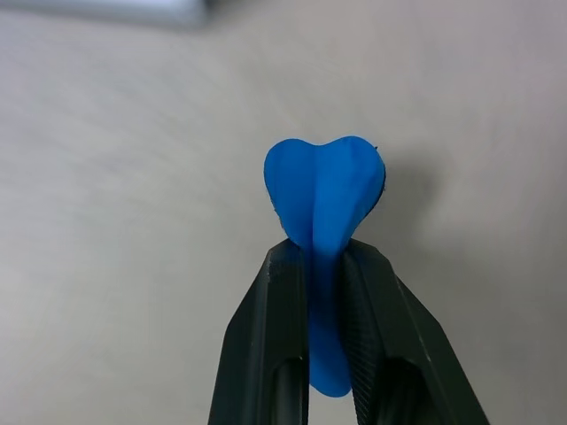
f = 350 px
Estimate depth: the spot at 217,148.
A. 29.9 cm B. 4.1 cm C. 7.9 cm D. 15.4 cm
D. 15.4 cm

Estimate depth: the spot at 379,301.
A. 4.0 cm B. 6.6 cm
B. 6.6 cm

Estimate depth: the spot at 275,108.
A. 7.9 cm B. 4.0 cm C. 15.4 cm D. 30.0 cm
C. 15.4 cm

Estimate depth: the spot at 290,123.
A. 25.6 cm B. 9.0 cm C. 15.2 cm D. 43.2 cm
C. 15.2 cm

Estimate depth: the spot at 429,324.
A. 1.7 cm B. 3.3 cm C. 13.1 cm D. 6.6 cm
D. 6.6 cm

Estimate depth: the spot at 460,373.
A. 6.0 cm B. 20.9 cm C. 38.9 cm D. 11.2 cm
A. 6.0 cm

